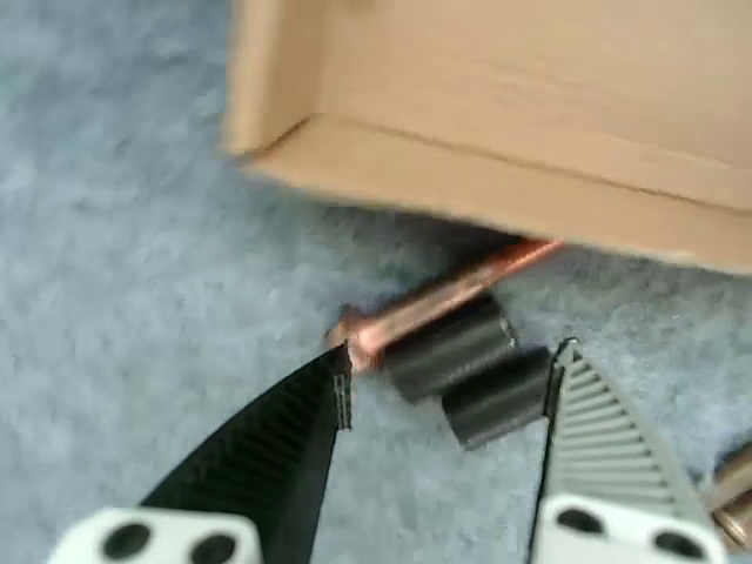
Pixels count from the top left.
- Report the longest visible dimension of the black sleeve. Give it in centimeters.
= 3.6
- Not the pixel distance, the real one: how far is the copper bolt located at (x=441, y=295) from the cardboard box located at (x=494, y=131)? Give it in centimeters.
= 4.4
- 4cm of clearance, enough for the black sleeve? (yes/no)
= Yes
- Give the depth of the black sleeve relative to the camera. Give it in centimeters.
= 14.1
- Estimate depth: the copper bolt. Give it in centimeters.
= 14.2
- Depth reading at the cardboard box? Give it in centimeters.
= 12.9
